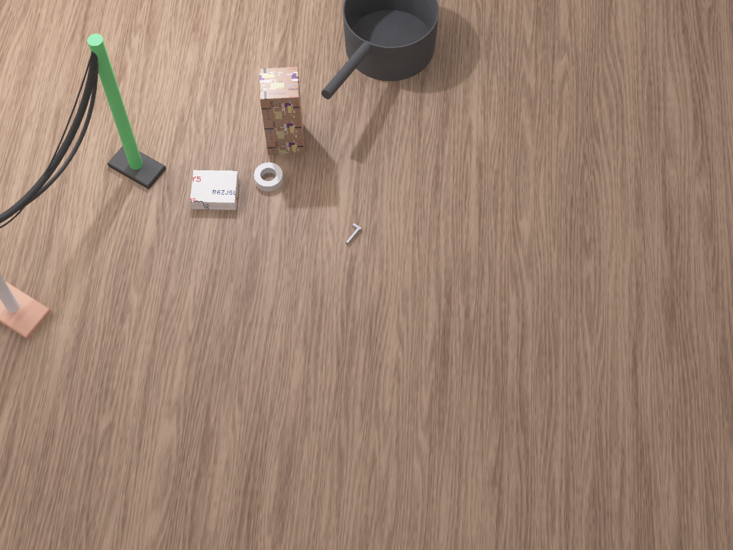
How much distance separates the camera from pixel (243, 38)? (in m) Answer: It's about 2.52 m away.
How much distance separates the camera from the pot at (386, 31)? (in m) Answer: It's about 2.52 m away.
How much distance separates the camera from the box at (214, 189)? (in m) Answer: It's about 2.31 m away.
How much distance separates the camera from pixel (138, 53)? (in m) Answer: It's about 2.50 m away.
How much distance separates the camera from pixel (398, 59)? (in m) Answer: It's about 2.40 m away.
How much distance separates the camera from pixel (498, 304)? (in m) Answer: It's about 2.22 m away.
Please tell me the depth of pixel (16, 302) as seen from the camera. (in m) Answer: Close to 2.19 m.
